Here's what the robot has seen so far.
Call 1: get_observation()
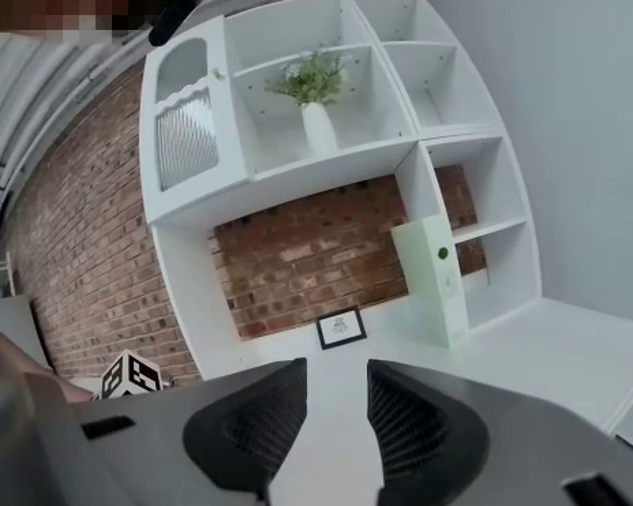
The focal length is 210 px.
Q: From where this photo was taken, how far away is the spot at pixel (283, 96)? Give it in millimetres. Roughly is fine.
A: From the lens, the spot at pixel (283, 96) is about 582 mm away.
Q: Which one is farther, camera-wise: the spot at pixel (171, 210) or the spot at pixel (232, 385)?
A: Comparing the spot at pixel (232, 385) and the spot at pixel (171, 210), the more distant object is the spot at pixel (171, 210).
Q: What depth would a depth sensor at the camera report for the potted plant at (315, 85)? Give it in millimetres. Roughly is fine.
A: The potted plant at (315, 85) is at a depth of 455 mm.
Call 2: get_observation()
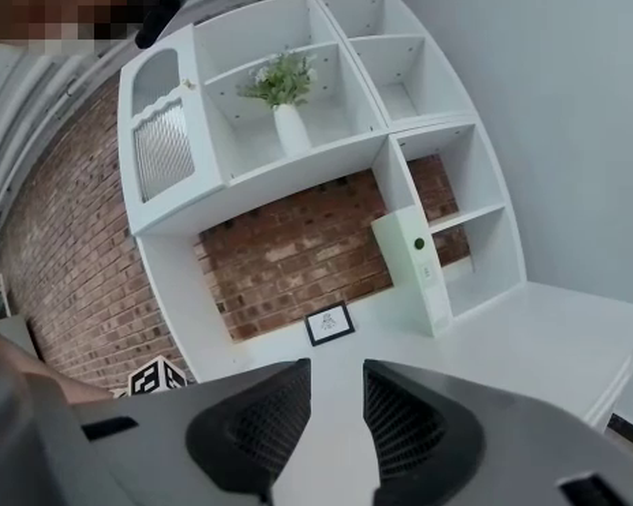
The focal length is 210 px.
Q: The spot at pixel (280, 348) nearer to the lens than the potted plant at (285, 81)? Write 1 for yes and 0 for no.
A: 0
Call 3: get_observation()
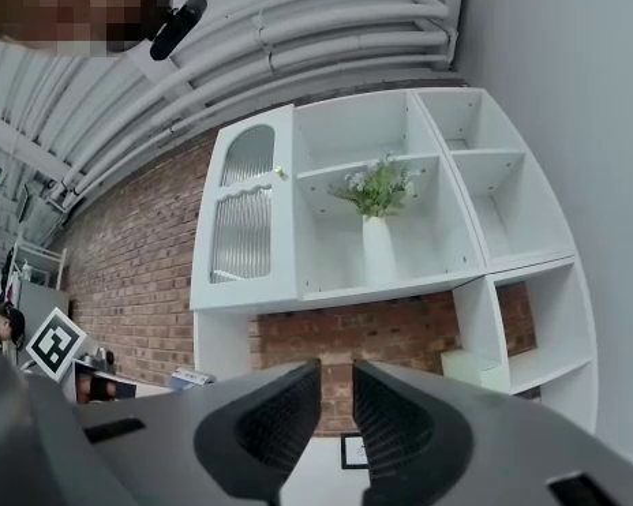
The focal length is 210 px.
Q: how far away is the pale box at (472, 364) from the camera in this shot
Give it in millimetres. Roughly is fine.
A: Along the camera's viewing axis, the pale box at (472, 364) is 338 mm out.
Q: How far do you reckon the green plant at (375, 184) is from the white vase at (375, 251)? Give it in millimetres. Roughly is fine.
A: The segment joining the green plant at (375, 184) and the white vase at (375, 251) has a length of 164 mm.
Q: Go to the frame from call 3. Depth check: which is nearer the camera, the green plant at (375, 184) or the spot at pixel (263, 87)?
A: Weighing the green plant at (375, 184) against the spot at pixel (263, 87) for camera distance, the nearer is the green plant at (375, 184).
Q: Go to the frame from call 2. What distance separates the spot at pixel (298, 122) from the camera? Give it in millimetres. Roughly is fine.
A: From where the picture was taken, the spot at pixel (298, 122) is about 510 mm away.
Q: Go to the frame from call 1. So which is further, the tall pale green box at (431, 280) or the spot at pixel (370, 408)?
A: Of the two, the tall pale green box at (431, 280) and the spot at pixel (370, 408), the farther is the tall pale green box at (431, 280).
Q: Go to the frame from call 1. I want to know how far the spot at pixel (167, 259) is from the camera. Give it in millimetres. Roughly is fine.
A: Measured from the camera, the spot at pixel (167, 259) is 497 mm away.
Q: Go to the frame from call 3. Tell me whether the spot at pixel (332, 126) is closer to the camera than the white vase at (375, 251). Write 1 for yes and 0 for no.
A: 0
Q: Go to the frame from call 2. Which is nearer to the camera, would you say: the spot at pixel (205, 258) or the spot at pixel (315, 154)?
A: Looking at the spot at pixel (205, 258) and the spot at pixel (315, 154), the camera sits closer to the spot at pixel (315, 154).
